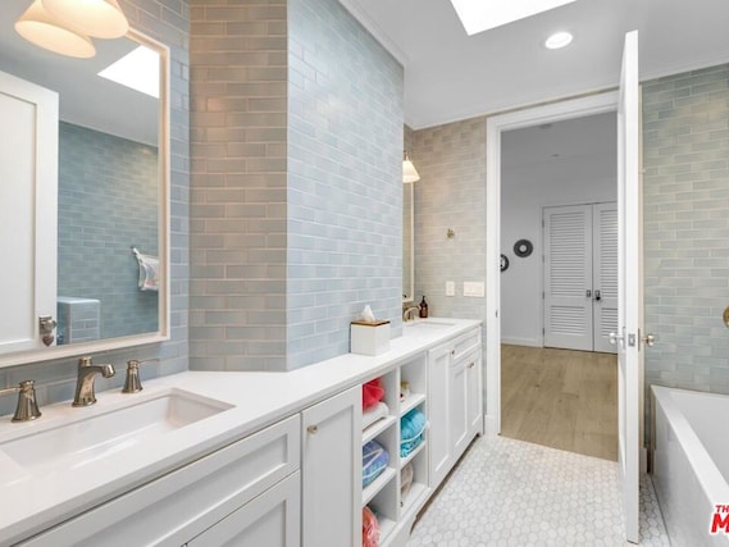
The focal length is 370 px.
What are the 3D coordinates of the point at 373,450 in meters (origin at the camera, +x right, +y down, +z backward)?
(0.04, 0.77, -1.59)

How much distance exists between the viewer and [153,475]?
0.75 m

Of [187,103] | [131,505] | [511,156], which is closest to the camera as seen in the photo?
[131,505]

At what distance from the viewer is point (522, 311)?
19.3 ft

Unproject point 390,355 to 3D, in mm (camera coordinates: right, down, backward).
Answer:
(116, 376, -1689)

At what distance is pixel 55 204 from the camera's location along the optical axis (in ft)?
3.52

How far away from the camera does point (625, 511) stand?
1775mm

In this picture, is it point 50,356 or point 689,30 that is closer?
point 50,356

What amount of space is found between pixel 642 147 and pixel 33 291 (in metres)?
3.19

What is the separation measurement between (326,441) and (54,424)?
2.46 ft

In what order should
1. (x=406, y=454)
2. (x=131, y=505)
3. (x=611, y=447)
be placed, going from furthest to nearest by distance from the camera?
(x=611, y=447)
(x=406, y=454)
(x=131, y=505)

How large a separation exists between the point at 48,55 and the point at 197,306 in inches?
35.3

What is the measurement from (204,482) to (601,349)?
19.1 feet

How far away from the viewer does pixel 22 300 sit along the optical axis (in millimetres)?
1019

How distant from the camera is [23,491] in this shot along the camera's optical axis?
655 millimetres

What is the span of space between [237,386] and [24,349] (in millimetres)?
589

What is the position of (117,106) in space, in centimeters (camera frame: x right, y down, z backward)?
(-83, -56, -123)

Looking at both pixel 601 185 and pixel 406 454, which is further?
pixel 601 185

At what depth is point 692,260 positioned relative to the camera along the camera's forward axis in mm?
2302

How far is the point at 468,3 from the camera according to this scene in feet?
6.27

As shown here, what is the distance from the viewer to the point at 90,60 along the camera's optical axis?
1.16m

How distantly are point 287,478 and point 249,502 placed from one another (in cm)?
14
